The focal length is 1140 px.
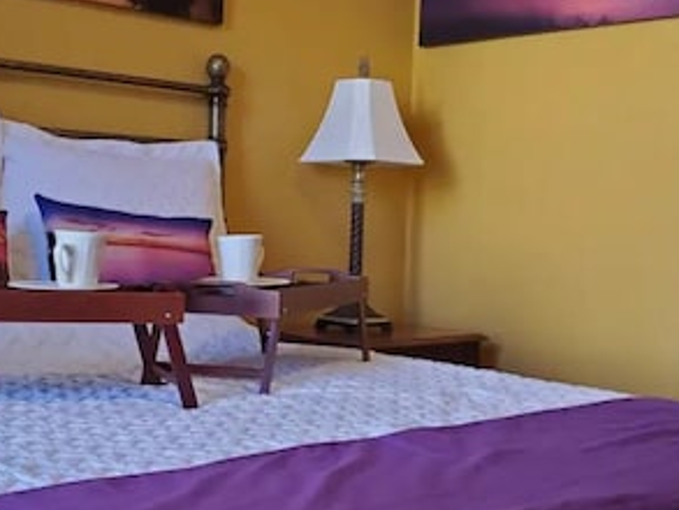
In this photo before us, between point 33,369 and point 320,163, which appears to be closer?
point 33,369

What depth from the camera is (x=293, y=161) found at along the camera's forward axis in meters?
3.39

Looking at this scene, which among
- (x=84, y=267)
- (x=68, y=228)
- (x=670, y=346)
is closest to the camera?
(x=84, y=267)

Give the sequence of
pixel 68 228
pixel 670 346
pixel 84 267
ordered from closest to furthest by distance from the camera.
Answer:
pixel 84 267
pixel 68 228
pixel 670 346

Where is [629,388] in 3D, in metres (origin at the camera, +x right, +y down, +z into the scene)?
(0.78, 0.36, 3.09)

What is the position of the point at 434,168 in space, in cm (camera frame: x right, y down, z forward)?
(30, -28, 363)

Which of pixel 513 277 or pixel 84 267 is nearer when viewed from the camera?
pixel 84 267

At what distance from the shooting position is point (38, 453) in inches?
56.6

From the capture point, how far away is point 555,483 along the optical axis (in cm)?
139

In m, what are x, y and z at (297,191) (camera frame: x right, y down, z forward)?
(-0.12, -0.19, 3.40)

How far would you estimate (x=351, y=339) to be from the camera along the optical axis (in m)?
3.08

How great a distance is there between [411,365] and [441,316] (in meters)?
1.19

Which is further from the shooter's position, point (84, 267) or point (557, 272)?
point (557, 272)

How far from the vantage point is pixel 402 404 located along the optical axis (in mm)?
1938

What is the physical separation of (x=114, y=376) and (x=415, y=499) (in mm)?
954

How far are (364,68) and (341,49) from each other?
0.69ft

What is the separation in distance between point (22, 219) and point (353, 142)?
3.56 ft

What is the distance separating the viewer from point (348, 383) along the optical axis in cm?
215

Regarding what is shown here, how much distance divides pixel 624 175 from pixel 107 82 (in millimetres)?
1392

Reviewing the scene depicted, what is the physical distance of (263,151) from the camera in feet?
10.9

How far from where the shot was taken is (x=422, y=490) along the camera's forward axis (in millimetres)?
1326

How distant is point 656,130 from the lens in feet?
9.89

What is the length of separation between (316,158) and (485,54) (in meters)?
0.64
